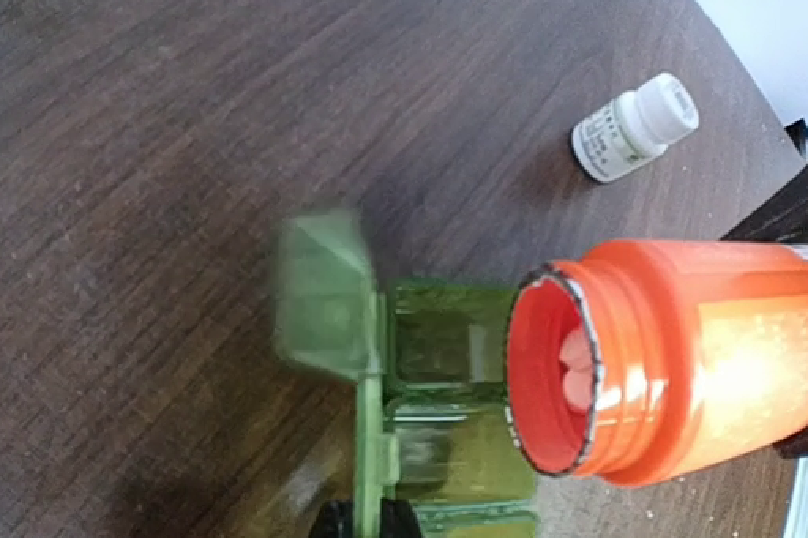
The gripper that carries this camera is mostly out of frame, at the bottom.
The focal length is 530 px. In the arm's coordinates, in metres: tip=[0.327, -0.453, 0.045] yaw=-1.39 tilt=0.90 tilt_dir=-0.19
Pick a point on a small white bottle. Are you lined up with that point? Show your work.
Small white bottle: pixel (632, 131)
Where the gripper would land, going straight down: (306, 509)
Gap right in the image ~ 0.114 m
Gap up in the image ~ 0.128 m
Image right, in the arm's axes = (cos(yaw), sin(yaw)) = (cos(-1.39), sin(-1.39)) = (0.180, -0.984)
Image up, in the arm's axes = (-sin(yaw), cos(yaw)) = (0.984, 0.180)
Move = gap right * image right + gap up * image up = 0.114 * (0.180, -0.984) + 0.128 * (0.984, 0.180) = (0.146, -0.089) m
New position = tip + move = (0.327, -0.453) + (0.146, -0.089) = (0.473, -0.542) m
Length of the move = sqrt(0.146**2 + (-0.089)**2) = 0.171 m
Lined up (within 0.02 m)? 0.171 >= 0.02, so no
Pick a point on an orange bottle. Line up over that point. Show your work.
Orange bottle: pixel (715, 347)
Where the gripper would land, going straight down: (306, 509)
Gap right in the image ~ 0.048 m
Gap up in the image ~ 0.029 m
Image right, in the arm's axes = (cos(yaw), sin(yaw)) = (cos(-1.39), sin(-1.39)) = (0.180, -0.984)
Image up, in the arm's axes = (-sin(yaw), cos(yaw)) = (0.984, 0.180)
Move = gap right * image right + gap up * image up = 0.048 * (0.180, -0.984) + 0.029 * (0.984, 0.180) = (0.037, -0.042) m
New position = tip + move = (0.327, -0.453) + (0.037, -0.042) = (0.364, -0.495) m
Length of the move = sqrt(0.037**2 + (-0.042)**2) = 0.056 m
Lined up to begin with (within 0.02 m)? 0.056 >= 0.02, so no
